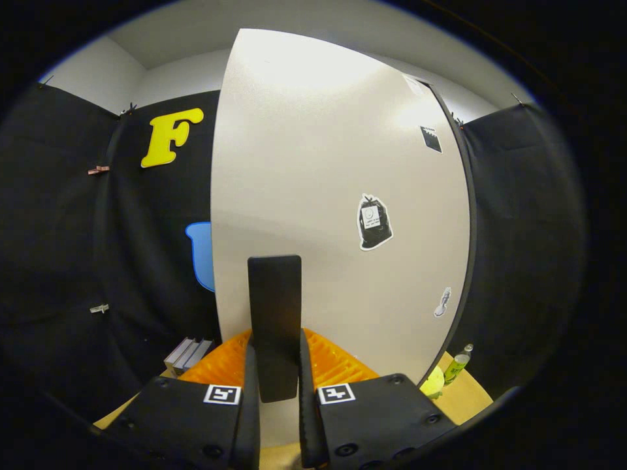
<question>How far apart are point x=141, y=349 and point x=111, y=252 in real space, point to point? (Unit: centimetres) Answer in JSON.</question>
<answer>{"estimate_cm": 50}</answer>
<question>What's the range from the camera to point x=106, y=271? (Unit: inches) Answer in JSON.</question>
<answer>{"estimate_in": 21}</answer>
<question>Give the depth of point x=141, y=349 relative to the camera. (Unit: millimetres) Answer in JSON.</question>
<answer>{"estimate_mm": 553}</answer>
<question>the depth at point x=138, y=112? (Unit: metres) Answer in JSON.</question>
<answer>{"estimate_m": 0.57}</answer>
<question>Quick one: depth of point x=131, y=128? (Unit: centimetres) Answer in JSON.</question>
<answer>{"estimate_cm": 56}</answer>
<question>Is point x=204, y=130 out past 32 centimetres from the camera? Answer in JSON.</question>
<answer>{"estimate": true}</answer>
